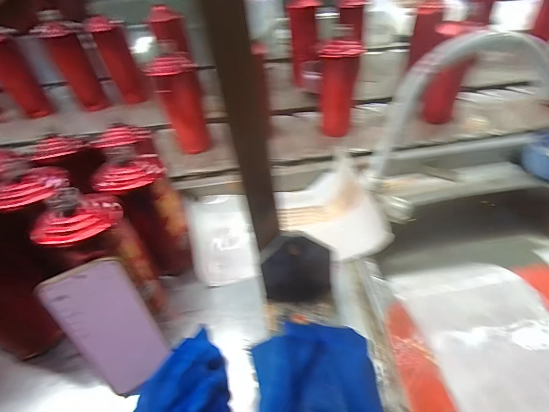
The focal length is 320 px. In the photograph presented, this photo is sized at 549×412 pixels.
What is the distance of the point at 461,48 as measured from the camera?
348 mm

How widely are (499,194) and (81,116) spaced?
921 mm

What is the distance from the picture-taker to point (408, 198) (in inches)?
22.55

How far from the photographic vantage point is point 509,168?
23.28 inches

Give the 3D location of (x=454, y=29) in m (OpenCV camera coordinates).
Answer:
(0.327, -0.314, 0.575)

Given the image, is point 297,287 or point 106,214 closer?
point 106,214

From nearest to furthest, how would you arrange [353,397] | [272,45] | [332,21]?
[353,397], [332,21], [272,45]

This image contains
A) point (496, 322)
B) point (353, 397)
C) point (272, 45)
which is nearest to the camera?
point (353, 397)

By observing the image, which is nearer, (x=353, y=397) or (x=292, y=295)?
(x=353, y=397)

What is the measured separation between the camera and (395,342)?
1.235 feet

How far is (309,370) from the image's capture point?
34.4 cm

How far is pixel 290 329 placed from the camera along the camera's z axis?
1.312 ft

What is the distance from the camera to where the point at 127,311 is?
1.276ft

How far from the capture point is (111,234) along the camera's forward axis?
37.1 centimetres

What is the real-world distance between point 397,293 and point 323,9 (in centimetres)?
64.5

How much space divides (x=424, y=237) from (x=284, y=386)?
0.403 m

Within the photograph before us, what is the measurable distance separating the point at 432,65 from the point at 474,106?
46.6 cm

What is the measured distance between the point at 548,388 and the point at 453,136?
49.2cm

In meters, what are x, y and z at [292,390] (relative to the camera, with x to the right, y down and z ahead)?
(0.021, 0.202, 0.331)

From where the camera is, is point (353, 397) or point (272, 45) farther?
point (272, 45)

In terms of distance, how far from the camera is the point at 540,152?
561 millimetres

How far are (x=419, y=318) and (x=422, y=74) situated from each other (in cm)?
30.3

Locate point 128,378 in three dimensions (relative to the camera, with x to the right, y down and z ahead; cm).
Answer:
(-17.5, 21.3, 39.4)
